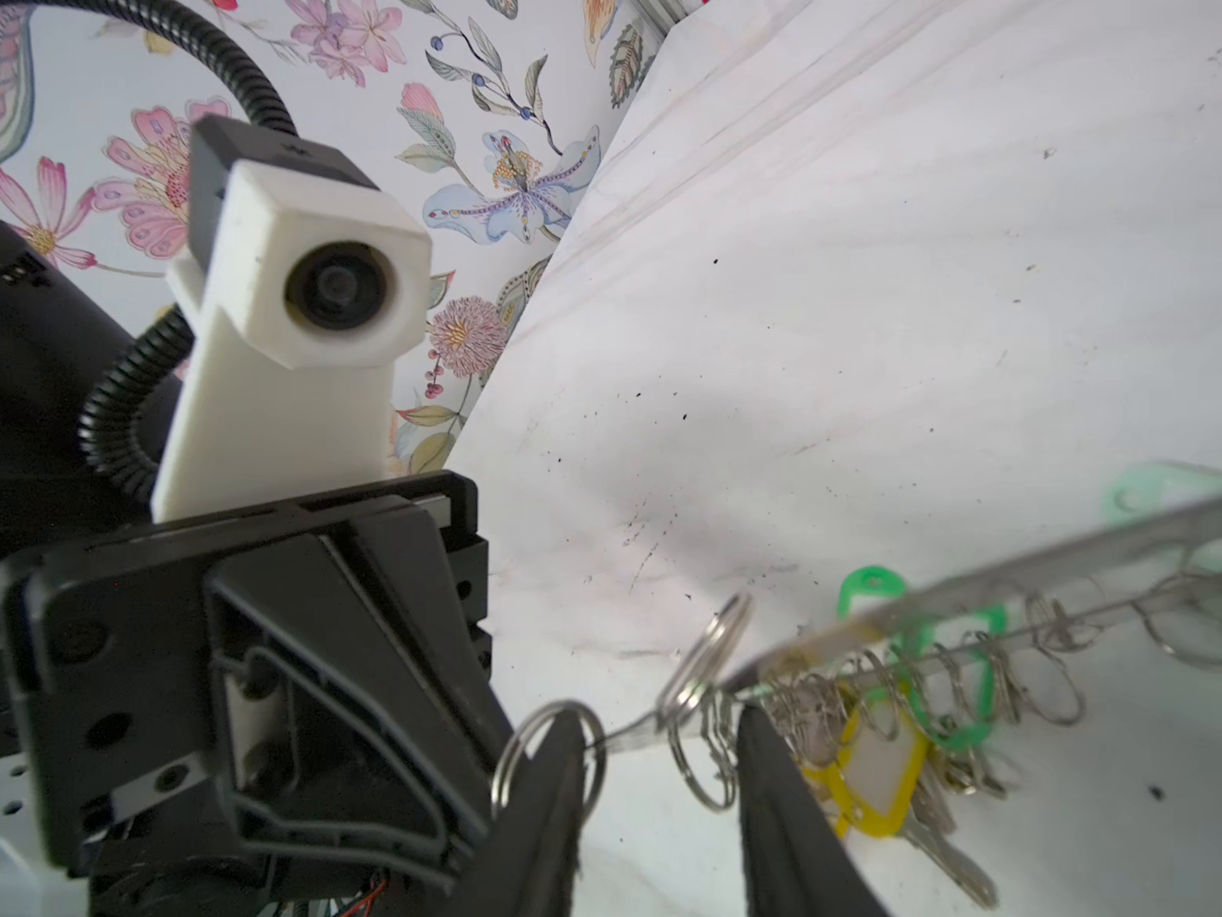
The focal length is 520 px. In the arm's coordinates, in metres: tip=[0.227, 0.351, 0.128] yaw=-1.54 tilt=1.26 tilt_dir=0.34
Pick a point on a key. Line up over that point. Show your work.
Key: at (917, 832)
Spot straight below the gripper: (906, 795)
Error right in the image ≈ 0.000 m
Error up in the image ≈ -0.008 m
Image right, in the arm's axes = (cos(yaw), sin(yaw)) = (cos(-1.54), sin(-1.54)) = (0.031, -1.000)
Image up, in the arm's axes = (-sin(yaw), cos(yaw)) = (1.000, 0.031)
Move = error right × image right + error up × image up = 0.000 × (0.031, -1.000) + (-0.008) × (1.000, 0.031) = (-0.008, 0.000) m
Target = tip + move = (0.227, 0.351) + (-0.008, 0.000) = (0.219, 0.351) m
Distance to move = √((-0.008)² + 0.000²) = 0.008 m
Lined up already (within 0.02 m)? 0.008 < 0.02, so yes
